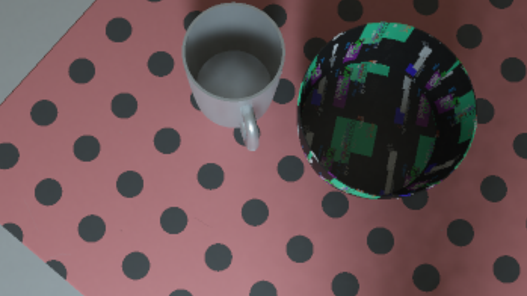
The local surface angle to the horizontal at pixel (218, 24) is 89°.
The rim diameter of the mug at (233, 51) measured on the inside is 7.5 centimetres.
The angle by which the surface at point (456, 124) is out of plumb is 6°.
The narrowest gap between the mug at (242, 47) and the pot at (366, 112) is 1.8 centimetres.
